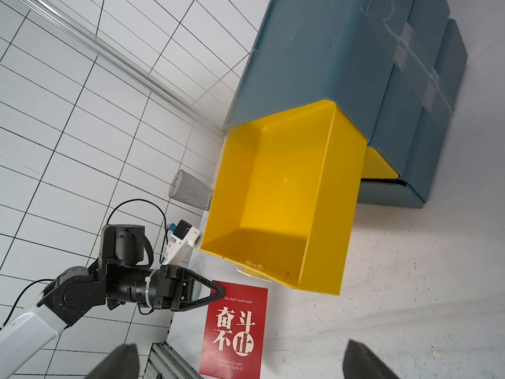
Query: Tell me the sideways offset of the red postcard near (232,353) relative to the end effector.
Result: 1.5 centimeters to the left.
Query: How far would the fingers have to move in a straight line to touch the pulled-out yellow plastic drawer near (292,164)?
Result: 26.5 centimeters.
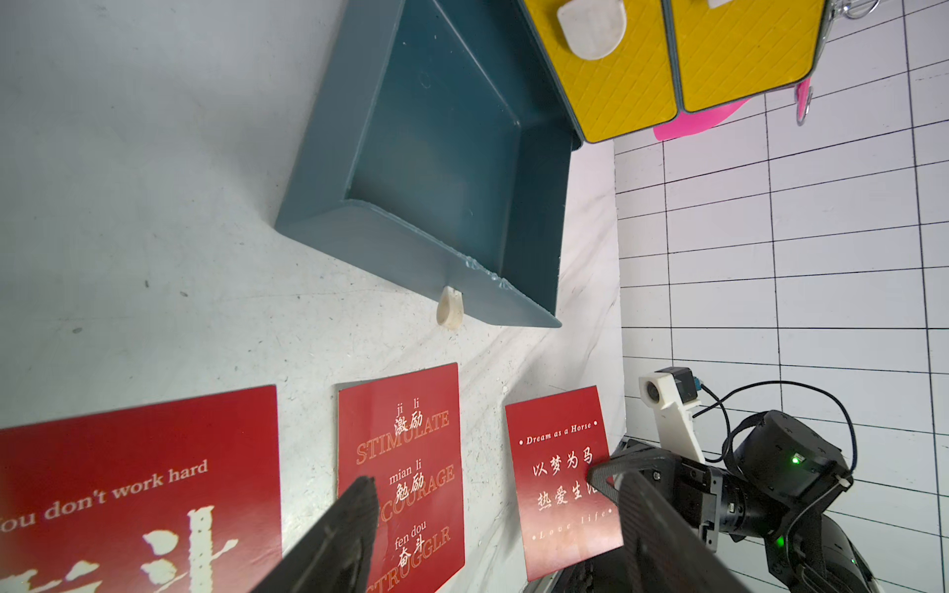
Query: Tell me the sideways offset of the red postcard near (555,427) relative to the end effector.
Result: 6.3 centimeters to the right.
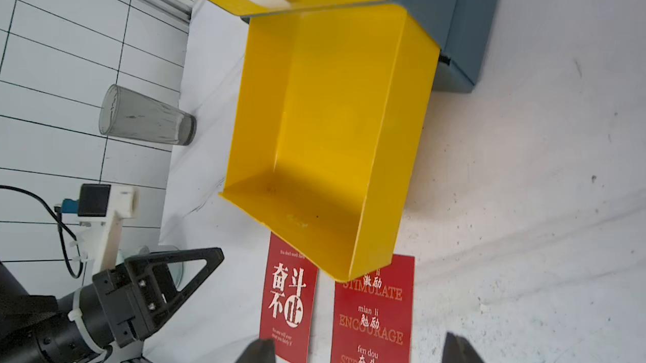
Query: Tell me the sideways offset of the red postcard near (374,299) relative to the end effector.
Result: 1.6 centimeters to the right.
